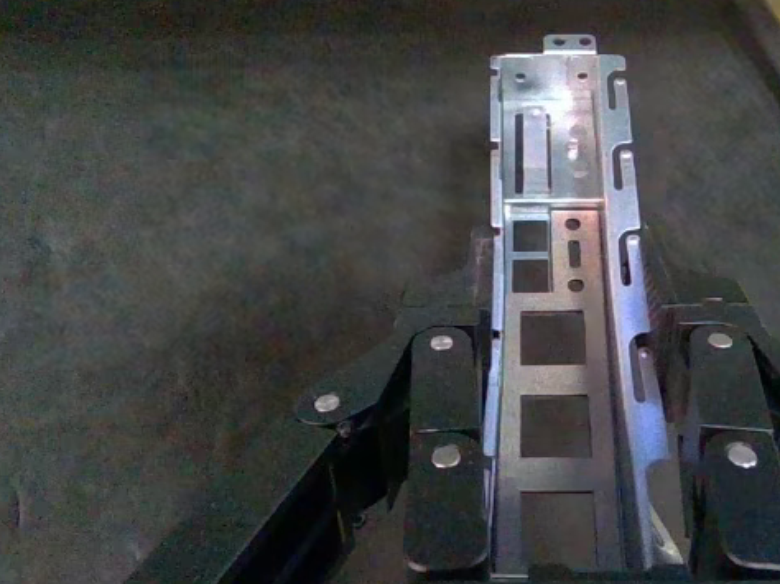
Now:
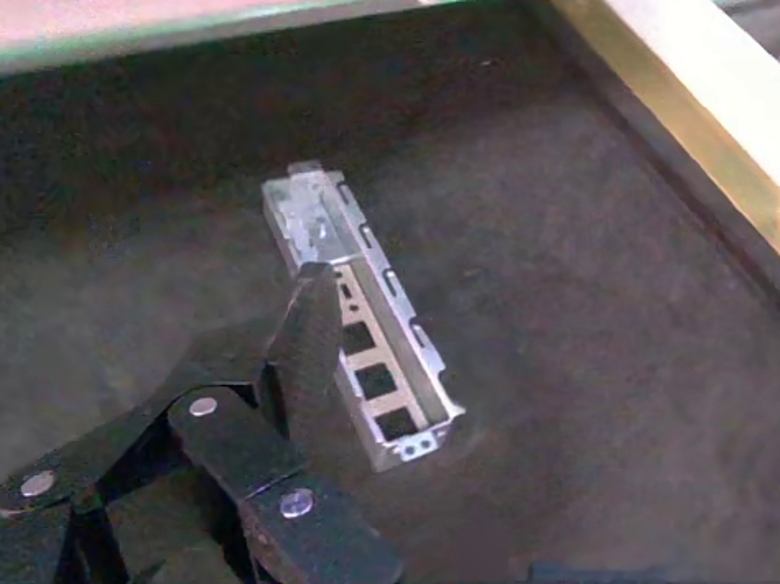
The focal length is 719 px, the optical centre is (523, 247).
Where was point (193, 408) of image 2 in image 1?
on the gripper
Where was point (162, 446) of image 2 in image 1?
on the gripper
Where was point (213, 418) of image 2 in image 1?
on the gripper
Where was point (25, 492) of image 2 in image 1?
on the gripper
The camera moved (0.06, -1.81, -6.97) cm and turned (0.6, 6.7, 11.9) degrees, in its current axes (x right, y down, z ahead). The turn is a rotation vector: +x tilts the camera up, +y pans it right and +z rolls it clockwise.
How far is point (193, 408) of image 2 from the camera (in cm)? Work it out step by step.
Match in image 1: it moves with the camera, so can't triangulate
Estimated depth: about 10.6 cm
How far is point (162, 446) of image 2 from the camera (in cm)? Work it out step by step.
Match in image 1: it moves with the camera, so can't triangulate
Estimated depth: about 10.6 cm
